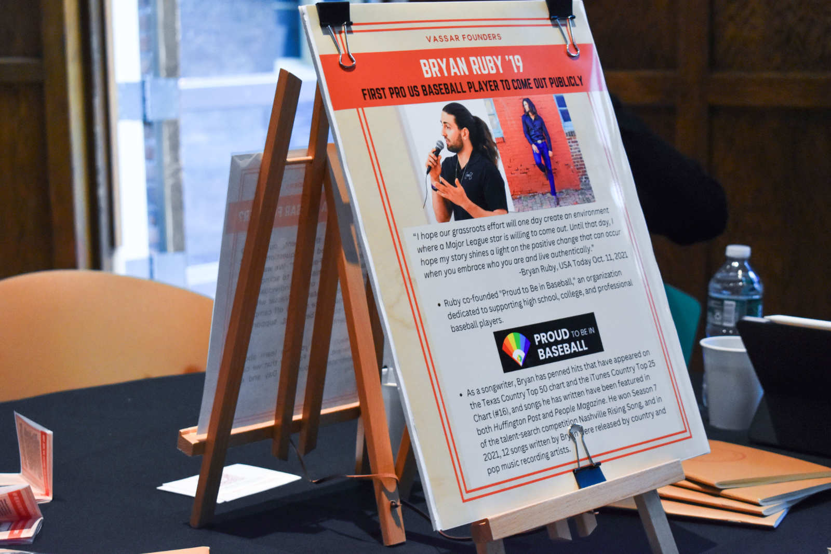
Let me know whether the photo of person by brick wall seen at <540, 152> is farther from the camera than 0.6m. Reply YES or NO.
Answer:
YES
